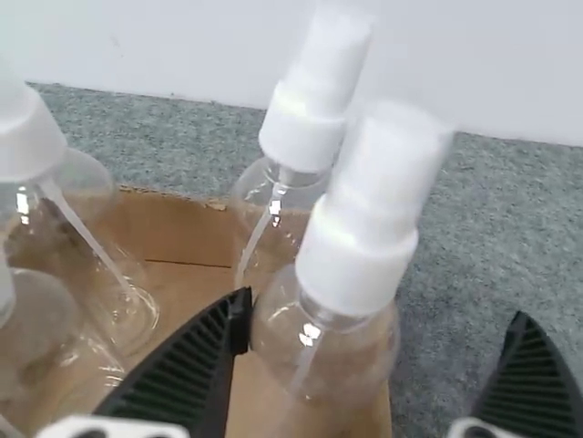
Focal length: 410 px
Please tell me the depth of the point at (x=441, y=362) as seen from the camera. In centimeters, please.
Its depth is about 26.3 centimeters.
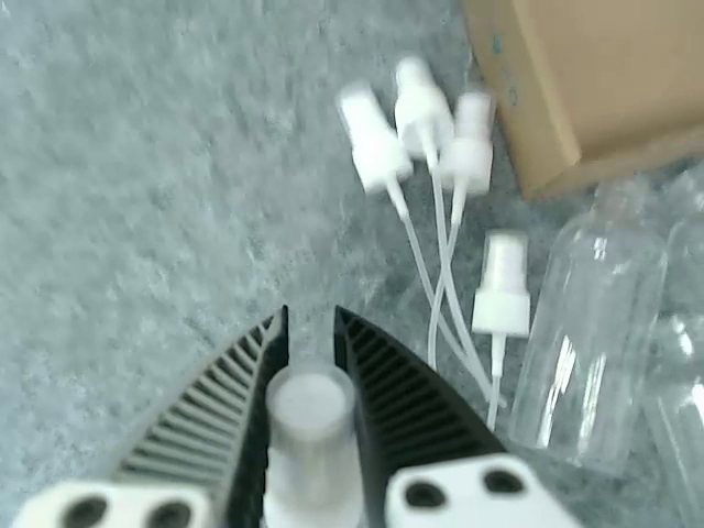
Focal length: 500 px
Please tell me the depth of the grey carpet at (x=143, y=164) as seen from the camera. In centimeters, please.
Its depth is about 23.1 centimeters.
